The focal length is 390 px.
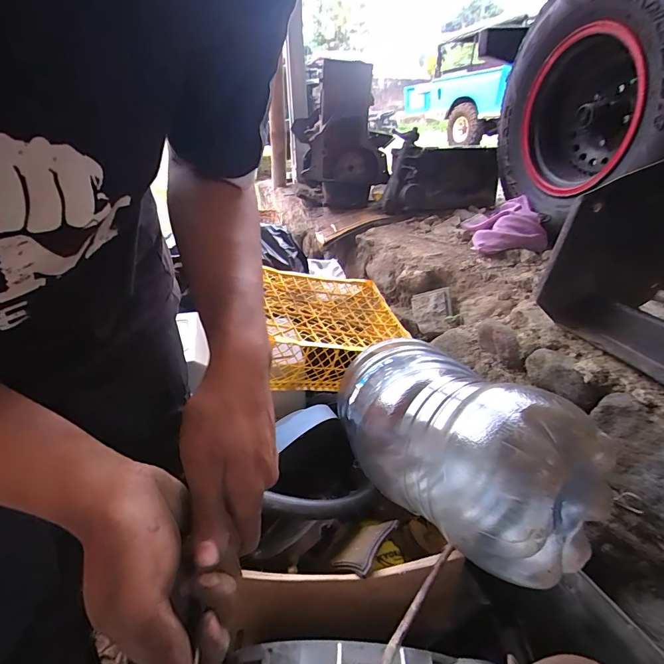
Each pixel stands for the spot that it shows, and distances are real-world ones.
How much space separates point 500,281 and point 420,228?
42.9 cm

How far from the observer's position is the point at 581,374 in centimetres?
63.3

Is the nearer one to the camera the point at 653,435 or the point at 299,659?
the point at 299,659

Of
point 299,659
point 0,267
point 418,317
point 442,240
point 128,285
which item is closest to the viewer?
point 0,267

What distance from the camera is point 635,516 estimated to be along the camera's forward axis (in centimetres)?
55.4

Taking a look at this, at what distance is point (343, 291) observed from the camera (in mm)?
1068

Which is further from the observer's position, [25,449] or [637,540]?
[637,540]

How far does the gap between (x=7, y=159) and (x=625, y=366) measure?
2.463 feet

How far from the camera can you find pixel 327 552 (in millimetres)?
670

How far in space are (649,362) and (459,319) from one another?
1.456 ft

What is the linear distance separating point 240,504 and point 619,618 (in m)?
0.64

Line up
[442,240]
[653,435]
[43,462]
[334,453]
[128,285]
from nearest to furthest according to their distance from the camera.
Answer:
[43,462]
[128,285]
[653,435]
[334,453]
[442,240]

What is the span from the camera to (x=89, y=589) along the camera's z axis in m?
0.22

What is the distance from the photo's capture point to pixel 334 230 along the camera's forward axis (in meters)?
1.47

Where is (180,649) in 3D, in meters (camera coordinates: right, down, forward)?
(-0.084, 0.177, 0.214)

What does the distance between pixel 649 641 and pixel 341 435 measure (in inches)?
22.42

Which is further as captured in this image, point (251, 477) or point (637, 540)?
point (637, 540)

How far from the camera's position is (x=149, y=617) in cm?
21.2

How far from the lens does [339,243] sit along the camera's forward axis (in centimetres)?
149.8

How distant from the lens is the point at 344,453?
0.86 metres

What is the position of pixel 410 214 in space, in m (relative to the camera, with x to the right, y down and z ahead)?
(0.292, -0.437, 1.431)

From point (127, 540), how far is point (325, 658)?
339 millimetres

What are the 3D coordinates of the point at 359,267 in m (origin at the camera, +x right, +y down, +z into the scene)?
(0.099, -0.231, 1.394)
